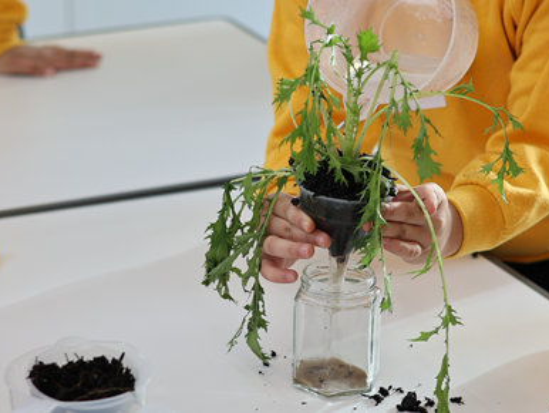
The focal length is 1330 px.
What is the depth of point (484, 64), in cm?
123.9
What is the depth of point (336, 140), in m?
1.02
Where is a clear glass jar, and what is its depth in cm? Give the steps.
Position in the image: (336, 331)
Edges: (327, 261), (333, 396)
Size in pixels = √((333 - 327)² + (396 - 261)²) = 135 px
Real size ≈ 11.0 cm
Distance from the camera = focal length · real size / size in pixels = 1330 · 11.0 / 135 = 108.4 cm
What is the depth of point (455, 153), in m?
1.29
